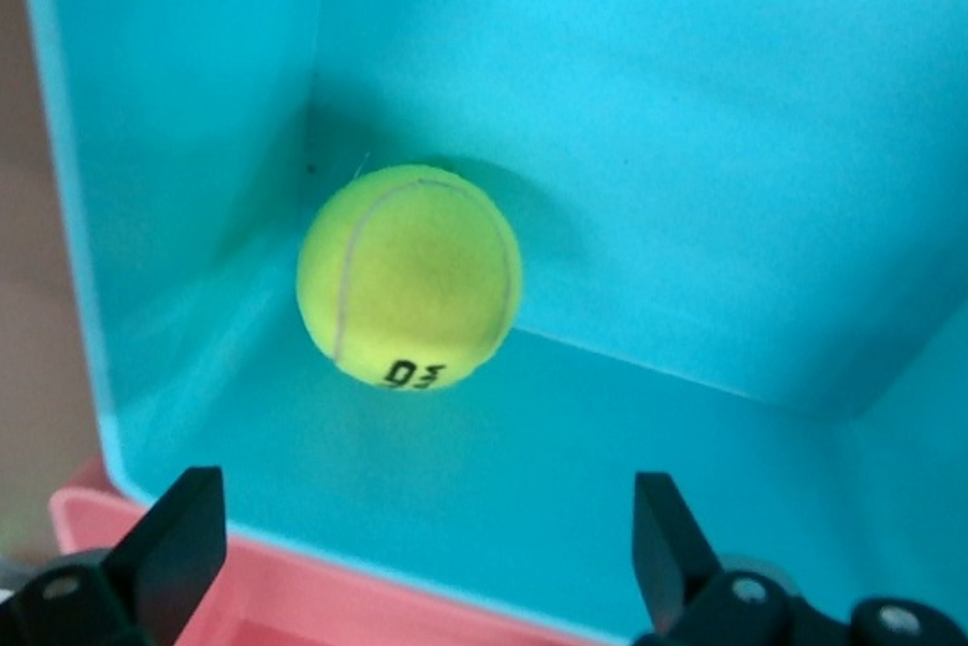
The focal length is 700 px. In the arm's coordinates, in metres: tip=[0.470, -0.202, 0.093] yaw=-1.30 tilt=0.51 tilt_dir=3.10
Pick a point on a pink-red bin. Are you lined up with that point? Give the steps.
Pink-red bin: at (351, 618)
Going straight down, the gripper lands at: (467, 355)
Offset right in the image ~ -0.088 m
Offset up in the image ~ -0.289 m
Image right, in the arm's axes = (cos(yaw), sin(yaw)) = (cos(-1.30), sin(-1.30)) = (0.267, -0.964)
Image up, in the arm's axes = (-sin(yaw), cos(yaw)) = (0.964, 0.267)
Move = offset right * image right + offset up * image up = -0.088 * (0.267, -0.964) + (-0.289) * (0.964, 0.267) = (-0.302, 0.008) m
Target = tip + move = (0.470, -0.202) + (-0.302, 0.008) = (0.168, -0.194) m
Length of the move = sqrt((-0.302)**2 + 0.008**2) = 0.302 m
Lined up (within 0.02 m)? 0.302 >= 0.02, so no
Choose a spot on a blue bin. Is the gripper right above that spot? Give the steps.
Blue bin: at (621, 33)
Going straight down, the gripper lands at: (467, 355)
Offset right in the image ~ 0.037 m
Offset up in the image ~ 0.080 m
Image right, in the arm's axes = (cos(yaw), sin(yaw)) = (cos(-1.30), sin(-1.30)) = (0.267, -0.964)
Image up, in the arm's axes = (-sin(yaw), cos(yaw)) = (0.964, 0.267)
Move = offset right * image right + offset up * image up = 0.037 * (0.267, -0.964) + 0.080 * (0.964, 0.267) = (0.087, -0.014) m
Target = tip + move = (0.470, -0.202) + (0.087, -0.014) = (0.557, -0.216) m
Length of the move = sqrt(0.087**2 + (-0.014)**2) = 0.088 m
Lined up (within 0.02 m)? 0.088 >= 0.02, so no
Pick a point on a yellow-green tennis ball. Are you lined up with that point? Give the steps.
Yellow-green tennis ball: at (412, 276)
Going straight down, the gripper lands at: (467, 355)
Offset right in the image ~ -0.014 m
Offset up in the image ~ 0.027 m
Image right, in the arm's axes = (cos(yaw), sin(yaw)) = (cos(-1.30), sin(-1.30)) = (0.267, -0.964)
Image up, in the arm's axes = (-sin(yaw), cos(yaw)) = (0.964, 0.267)
Move = offset right * image right + offset up * image up = -0.014 * (0.267, -0.964) + 0.027 * (0.964, 0.267) = (0.022, 0.021) m
Target = tip + move = (0.470, -0.202) + (0.022, 0.021) = (0.492, -0.181) m
Length of the move = sqrt(0.022**2 + 0.021**2) = 0.030 m
Lined up (within 0.02 m)? 0.030 >= 0.02, so no
